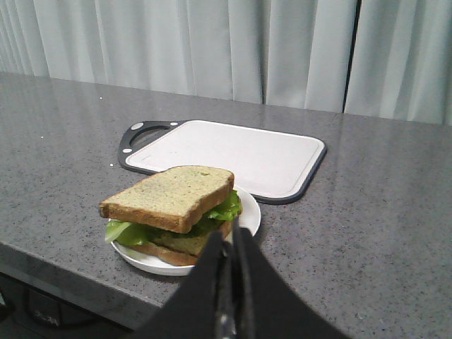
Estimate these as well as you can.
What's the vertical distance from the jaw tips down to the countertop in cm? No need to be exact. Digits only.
19
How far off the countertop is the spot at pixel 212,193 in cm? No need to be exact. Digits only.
7
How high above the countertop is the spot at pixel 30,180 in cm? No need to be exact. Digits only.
0
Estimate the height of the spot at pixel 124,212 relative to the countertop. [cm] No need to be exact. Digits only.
6
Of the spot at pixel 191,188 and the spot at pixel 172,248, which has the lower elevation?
spot at pixel 172,248
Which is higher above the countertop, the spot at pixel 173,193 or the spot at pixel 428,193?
spot at pixel 173,193
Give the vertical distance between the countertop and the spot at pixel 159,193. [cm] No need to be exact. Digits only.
7
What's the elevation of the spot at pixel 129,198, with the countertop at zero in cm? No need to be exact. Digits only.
7
